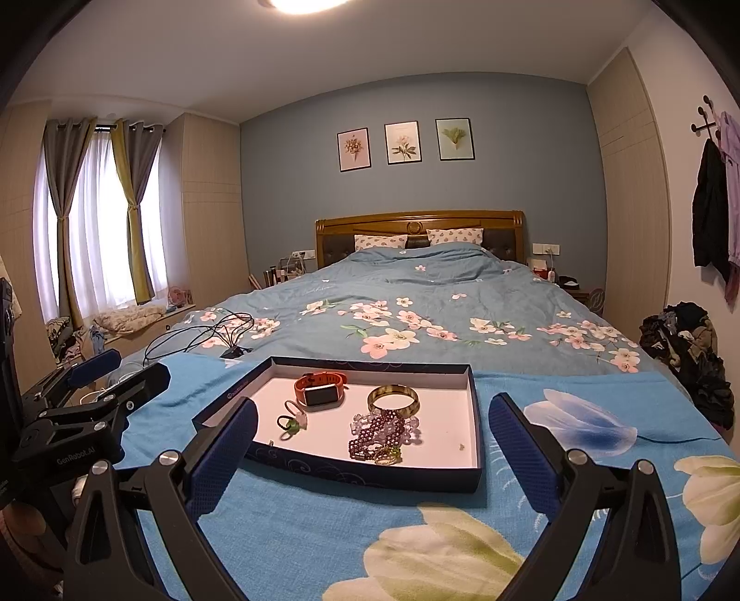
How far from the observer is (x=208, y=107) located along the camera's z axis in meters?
1.820

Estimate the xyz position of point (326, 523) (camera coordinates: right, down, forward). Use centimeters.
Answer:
(-3.5, 15.9, 17.9)

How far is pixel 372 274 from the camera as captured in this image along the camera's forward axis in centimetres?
152.1

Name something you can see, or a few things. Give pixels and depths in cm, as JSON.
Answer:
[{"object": "tray", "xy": [477, 416], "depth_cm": 25.8}]

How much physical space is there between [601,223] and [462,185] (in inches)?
52.10

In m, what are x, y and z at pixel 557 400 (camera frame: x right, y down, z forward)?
(0.235, 0.101, 0.294)

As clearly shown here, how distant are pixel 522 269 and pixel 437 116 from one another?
1.514m

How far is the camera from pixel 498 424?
0.094 m

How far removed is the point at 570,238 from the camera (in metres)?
1.915

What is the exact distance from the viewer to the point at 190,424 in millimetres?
297

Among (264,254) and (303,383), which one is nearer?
(303,383)

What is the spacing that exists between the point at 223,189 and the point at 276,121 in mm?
916

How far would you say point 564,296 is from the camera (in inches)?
41.37

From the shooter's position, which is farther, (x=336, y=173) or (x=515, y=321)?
(x=336, y=173)

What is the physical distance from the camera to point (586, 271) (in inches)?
76.54

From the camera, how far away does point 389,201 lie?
2.303 metres

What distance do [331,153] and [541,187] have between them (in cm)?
189.0

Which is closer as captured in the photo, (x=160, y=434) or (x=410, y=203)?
(x=160, y=434)
